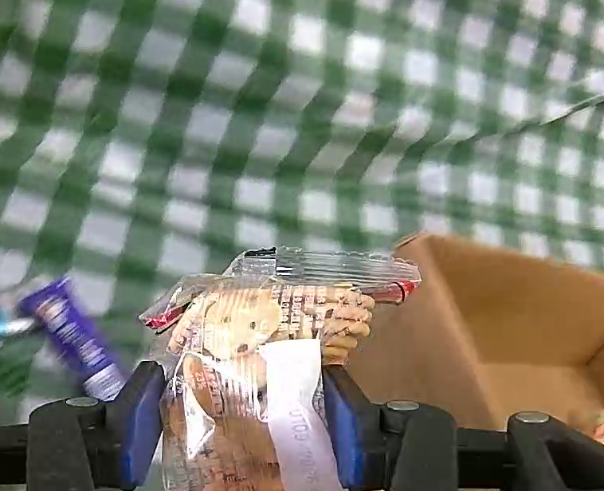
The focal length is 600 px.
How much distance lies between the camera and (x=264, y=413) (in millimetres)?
131

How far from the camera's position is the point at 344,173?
1.900ft

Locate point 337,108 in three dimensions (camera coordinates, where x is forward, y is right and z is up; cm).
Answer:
(53.5, 3.4, 12.6)

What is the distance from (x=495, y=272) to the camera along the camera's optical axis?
395 mm

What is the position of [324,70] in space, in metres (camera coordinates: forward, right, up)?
(0.519, 0.022, 0.157)

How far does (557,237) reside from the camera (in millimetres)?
636

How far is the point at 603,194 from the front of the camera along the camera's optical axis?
0.679m

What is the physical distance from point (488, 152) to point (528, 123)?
0.061 m

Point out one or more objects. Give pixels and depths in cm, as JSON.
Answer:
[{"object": "open cardboard box", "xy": [539, 339], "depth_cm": 46.4}, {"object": "green checked cloth", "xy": [260, 20], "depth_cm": 47.3}]

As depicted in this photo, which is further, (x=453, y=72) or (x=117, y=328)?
(x=453, y=72)

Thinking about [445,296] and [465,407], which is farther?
[445,296]

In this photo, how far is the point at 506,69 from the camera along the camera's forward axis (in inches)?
23.42

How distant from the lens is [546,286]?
420mm

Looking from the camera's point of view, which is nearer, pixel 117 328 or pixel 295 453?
pixel 295 453

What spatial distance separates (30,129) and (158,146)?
0.118m

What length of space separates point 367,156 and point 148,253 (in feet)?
0.811

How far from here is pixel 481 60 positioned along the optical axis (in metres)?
0.584

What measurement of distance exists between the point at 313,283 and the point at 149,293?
0.268 metres
